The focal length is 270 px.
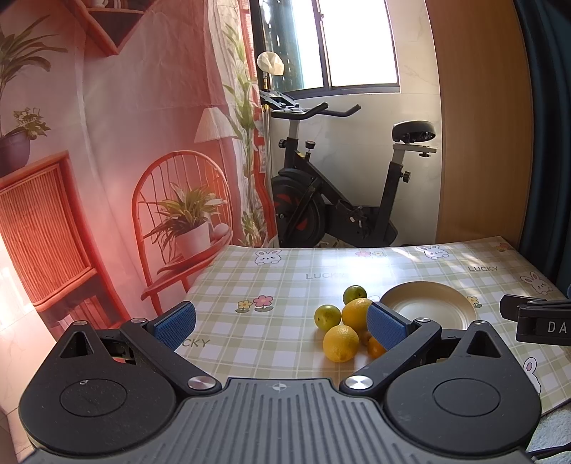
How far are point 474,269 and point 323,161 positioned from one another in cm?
116.4

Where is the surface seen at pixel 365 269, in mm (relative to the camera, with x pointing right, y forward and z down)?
(186, 581, 62)

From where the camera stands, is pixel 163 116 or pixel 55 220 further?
pixel 163 116

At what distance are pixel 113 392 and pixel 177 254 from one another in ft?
2.376

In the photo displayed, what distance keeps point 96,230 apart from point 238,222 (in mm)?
561

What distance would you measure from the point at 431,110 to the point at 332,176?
2.326ft

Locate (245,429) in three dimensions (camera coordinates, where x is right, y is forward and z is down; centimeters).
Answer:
(-0.8, 4.5, 3.9)

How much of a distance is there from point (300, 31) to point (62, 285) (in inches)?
77.04

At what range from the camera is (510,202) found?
0.559 m

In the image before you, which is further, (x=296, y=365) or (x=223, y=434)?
(x=296, y=365)

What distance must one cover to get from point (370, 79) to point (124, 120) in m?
1.356

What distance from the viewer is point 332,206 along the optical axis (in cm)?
134.2

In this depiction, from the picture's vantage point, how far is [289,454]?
39 mm

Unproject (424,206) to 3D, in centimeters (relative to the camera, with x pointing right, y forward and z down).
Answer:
(79.1, 133.7, -19.6)

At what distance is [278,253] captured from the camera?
0.699 meters

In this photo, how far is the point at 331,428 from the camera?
45 millimetres

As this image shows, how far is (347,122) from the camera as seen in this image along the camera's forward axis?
1.374 meters

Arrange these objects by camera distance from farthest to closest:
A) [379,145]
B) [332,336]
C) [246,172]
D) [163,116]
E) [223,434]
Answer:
[379,145]
[246,172]
[163,116]
[332,336]
[223,434]

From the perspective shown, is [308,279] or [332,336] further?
[308,279]

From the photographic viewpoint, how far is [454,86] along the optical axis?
0.537 m

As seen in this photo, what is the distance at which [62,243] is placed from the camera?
0.436 m

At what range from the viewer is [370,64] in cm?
126.2

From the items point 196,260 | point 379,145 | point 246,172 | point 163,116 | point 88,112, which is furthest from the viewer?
point 379,145
